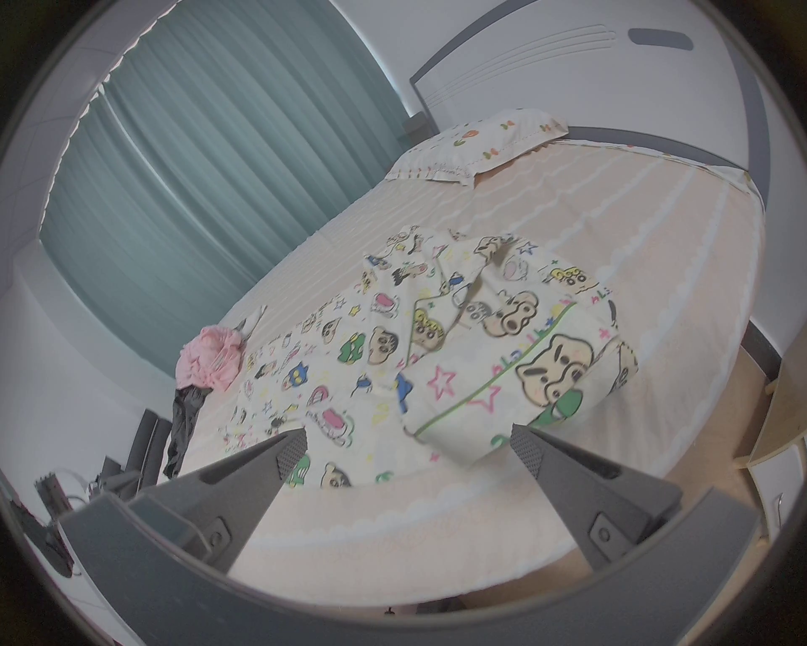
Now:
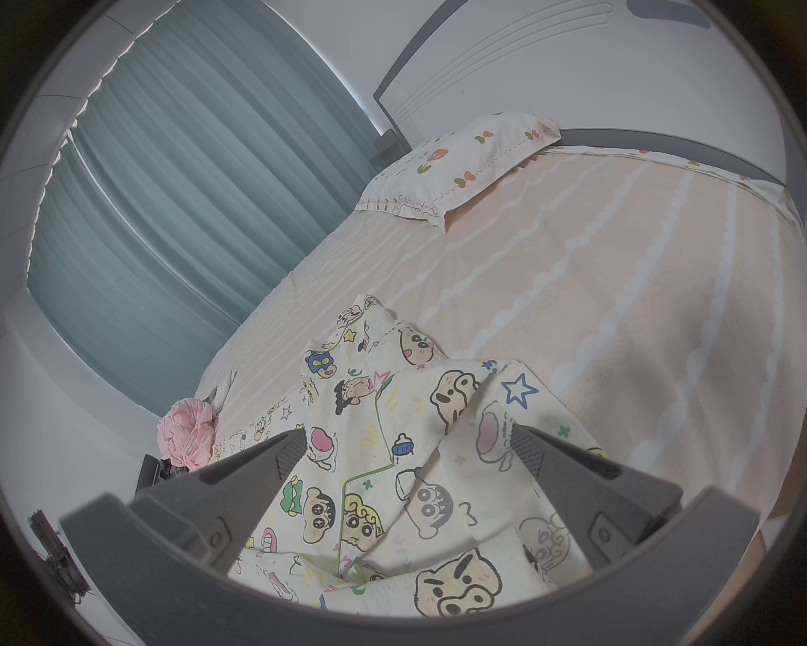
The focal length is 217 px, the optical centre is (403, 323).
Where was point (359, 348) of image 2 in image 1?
[409, 253]
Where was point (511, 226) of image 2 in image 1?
[522, 184]
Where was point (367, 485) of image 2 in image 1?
[431, 306]
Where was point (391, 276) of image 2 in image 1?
[431, 215]
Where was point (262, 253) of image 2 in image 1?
[287, 215]
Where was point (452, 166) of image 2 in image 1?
[481, 143]
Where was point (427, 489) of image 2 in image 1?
[474, 305]
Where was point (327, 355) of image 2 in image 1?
[381, 259]
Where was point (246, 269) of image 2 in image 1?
[270, 228]
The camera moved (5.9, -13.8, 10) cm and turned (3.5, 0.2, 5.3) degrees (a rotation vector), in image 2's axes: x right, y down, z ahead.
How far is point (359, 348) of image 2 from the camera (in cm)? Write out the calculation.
Match in image 1: (409, 253)
Lens distortion: small
Without the rotation = (409, 253) rotated by (-3.5, -0.2, -5.3) degrees = (402, 267)
Shift in y = 267 − 348 = -81 px
Pixels from centre = 267 − 323 = -56 px
Depth = (focal length × move down − pixels from centre × move ahead) / shift = (217 × (-13.8) − (-56) × 10) / (-81) = (-2994.6 − (-560)) / (-81) = -2434.6 / (-81) = 30.1 cm
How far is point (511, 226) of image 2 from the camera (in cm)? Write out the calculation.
Match in image 1: (522, 184)
Lens distortion: too large to triangulate
Estimated depth ≈ 26.9 cm
